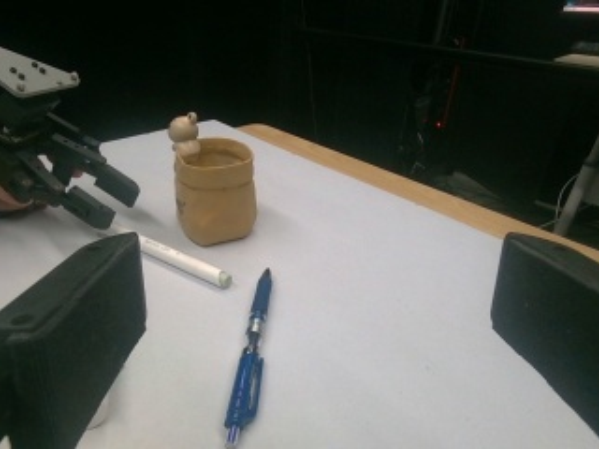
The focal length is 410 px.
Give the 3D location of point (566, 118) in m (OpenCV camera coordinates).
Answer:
(0.957, -0.381, 1.515)

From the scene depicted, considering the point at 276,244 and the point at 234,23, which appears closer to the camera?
the point at 276,244

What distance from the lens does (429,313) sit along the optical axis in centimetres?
31.1

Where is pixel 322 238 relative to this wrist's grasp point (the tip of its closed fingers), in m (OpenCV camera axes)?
(0.019, 0.007, 0.280)

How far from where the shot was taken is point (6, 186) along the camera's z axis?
1.009 feet

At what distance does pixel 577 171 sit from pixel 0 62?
1.842 meters

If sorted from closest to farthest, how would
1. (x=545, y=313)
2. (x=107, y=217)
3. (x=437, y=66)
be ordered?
1. (x=545, y=313)
2. (x=107, y=217)
3. (x=437, y=66)

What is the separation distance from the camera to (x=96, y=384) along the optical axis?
0.232ft

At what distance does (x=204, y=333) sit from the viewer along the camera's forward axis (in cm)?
27.4

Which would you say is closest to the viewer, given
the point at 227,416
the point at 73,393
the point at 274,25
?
the point at 73,393

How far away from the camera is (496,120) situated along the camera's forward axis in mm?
1760

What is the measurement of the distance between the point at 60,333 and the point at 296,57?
1.496 metres

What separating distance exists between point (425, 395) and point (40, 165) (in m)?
0.335

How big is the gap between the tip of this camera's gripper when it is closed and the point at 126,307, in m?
0.050

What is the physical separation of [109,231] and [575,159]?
1720mm

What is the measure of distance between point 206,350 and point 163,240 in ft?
0.466

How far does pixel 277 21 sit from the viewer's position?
135.5 centimetres

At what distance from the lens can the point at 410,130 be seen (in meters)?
1.870

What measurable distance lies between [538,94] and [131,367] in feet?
5.811

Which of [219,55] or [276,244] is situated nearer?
[276,244]

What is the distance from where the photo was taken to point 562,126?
152.7 cm

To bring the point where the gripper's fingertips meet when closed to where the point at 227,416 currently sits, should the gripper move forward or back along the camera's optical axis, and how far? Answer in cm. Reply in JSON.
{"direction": "forward", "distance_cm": 10.2}

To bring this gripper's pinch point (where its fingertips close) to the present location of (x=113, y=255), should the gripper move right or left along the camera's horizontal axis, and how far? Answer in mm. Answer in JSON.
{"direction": "left", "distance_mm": 38}

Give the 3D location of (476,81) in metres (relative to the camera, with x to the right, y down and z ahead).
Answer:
(0.766, -0.624, 1.812)

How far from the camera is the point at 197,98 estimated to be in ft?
3.908

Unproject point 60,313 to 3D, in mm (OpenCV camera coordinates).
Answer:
(-37, 14, 60)

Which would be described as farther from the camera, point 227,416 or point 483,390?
point 483,390
